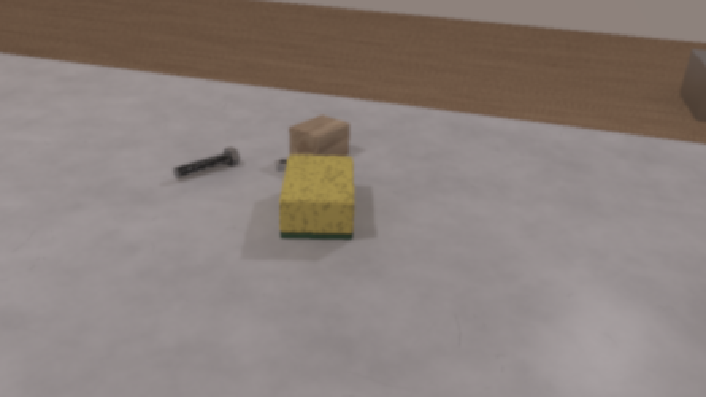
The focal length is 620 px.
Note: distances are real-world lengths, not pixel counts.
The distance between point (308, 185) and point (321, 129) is 13.7 cm.
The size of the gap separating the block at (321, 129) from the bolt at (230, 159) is 5.6 cm.
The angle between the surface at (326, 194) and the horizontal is 2°.
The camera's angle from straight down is 63°.
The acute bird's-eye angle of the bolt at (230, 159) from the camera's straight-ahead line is 46°.
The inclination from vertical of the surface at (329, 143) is 0°.
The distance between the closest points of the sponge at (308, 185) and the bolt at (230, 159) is 7.7 cm.
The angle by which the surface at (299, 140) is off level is 89°.
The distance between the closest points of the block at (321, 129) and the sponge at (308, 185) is 4.7 cm.
